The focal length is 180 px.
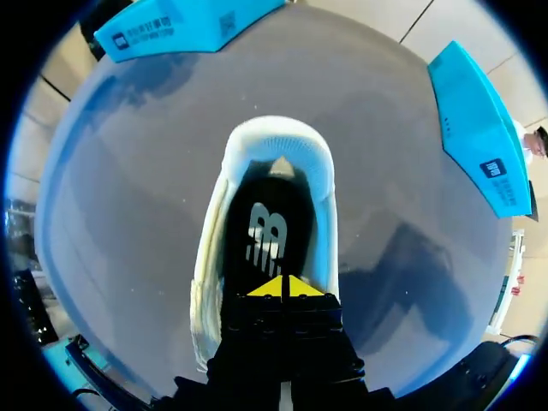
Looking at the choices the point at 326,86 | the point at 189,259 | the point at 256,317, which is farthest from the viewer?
the point at 326,86

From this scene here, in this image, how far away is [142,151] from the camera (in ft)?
0.539

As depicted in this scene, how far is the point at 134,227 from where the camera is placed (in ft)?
0.514

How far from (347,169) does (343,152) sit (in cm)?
1.9

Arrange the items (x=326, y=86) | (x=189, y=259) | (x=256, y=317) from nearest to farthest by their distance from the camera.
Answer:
1. (x=256, y=317)
2. (x=189, y=259)
3. (x=326, y=86)

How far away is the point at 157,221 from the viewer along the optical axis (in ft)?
0.529

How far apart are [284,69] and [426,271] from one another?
0.346m

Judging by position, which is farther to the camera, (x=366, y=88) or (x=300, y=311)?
(x=366, y=88)

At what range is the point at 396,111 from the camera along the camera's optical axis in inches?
8.04

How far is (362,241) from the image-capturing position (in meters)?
0.181

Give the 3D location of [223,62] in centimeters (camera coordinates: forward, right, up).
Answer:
(18.5, -9.2, 21.5)

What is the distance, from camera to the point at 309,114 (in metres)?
0.188

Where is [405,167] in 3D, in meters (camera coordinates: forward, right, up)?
(0.196, 0.157, 0.057)

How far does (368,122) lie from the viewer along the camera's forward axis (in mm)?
196

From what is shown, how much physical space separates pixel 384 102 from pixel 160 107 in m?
0.318

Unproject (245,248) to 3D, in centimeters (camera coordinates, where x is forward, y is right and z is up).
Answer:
(12.7, -3.0, -2.8)

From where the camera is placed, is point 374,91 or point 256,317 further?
point 374,91

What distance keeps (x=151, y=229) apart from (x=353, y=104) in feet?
0.945

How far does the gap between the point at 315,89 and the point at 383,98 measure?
0.361ft

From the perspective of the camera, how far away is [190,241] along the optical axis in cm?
16.4

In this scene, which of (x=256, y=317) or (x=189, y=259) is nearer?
(x=256, y=317)

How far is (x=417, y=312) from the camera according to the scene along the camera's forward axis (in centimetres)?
18.3

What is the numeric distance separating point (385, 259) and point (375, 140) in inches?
5.68
